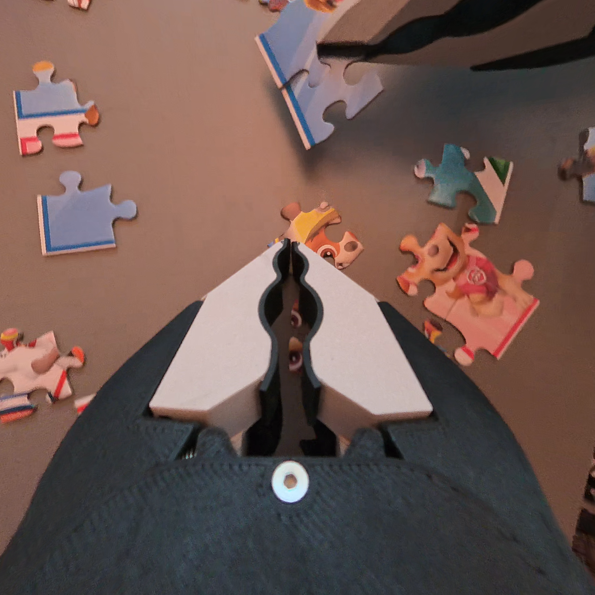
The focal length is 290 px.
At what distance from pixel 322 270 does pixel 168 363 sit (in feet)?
0.201

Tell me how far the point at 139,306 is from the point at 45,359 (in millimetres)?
54

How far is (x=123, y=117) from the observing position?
15.0 centimetres

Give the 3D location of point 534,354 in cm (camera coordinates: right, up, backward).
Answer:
(12.2, -2.8, -15.7)

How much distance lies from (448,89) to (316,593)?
206 mm

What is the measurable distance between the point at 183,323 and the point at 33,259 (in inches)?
4.89

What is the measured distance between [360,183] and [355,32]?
0.207ft

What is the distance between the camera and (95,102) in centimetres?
15.0

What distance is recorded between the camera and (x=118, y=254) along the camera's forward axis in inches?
5.95

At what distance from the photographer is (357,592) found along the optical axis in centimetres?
4.2

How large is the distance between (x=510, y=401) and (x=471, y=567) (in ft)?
0.465

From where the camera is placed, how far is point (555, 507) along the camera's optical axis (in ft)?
0.516

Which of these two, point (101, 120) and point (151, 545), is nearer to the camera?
point (151, 545)

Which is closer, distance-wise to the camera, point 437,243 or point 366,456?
point 366,456

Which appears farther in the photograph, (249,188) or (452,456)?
(249,188)

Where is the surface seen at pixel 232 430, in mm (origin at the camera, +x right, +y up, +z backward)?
(-15, -31, -71)

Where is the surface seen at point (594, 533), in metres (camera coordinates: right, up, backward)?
(0.214, -0.168, -0.230)

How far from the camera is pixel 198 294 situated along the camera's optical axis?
0.152m

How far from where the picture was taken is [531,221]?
0.157m

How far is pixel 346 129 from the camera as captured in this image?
0.503ft

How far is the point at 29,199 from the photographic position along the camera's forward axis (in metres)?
0.149
